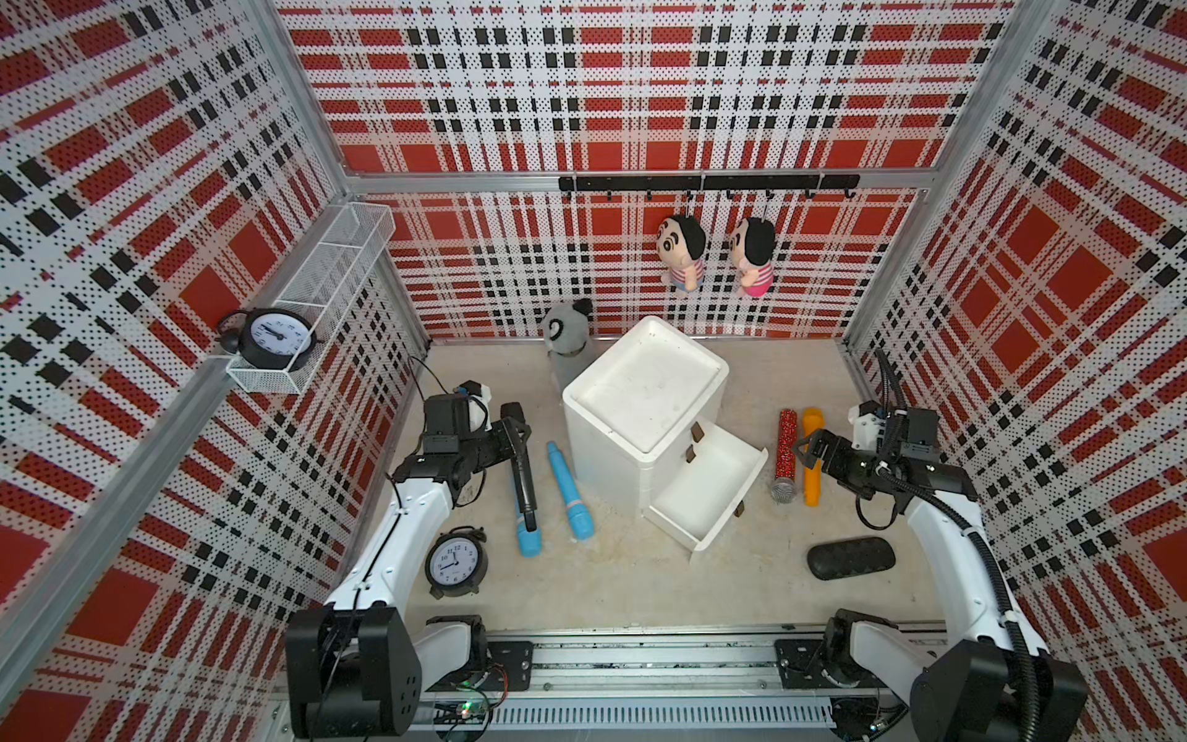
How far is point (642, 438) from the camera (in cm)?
74.8
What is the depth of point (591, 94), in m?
0.810
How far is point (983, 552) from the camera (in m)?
0.470
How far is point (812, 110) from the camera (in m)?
0.834
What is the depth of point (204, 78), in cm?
62.6
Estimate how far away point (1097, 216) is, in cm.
63.3
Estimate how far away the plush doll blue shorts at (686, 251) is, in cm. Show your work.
Actual span: about 16.1 cm
Endpoints: (670, 217), (701, 285)
Span in the image = sqrt((701 - 670)^2 + (285 - 217)^2) = 75 px
Focal length: about 450 px
Depth = focal length * actual span / span in the image = 450 * 16.1 / 75 = 96.6 cm
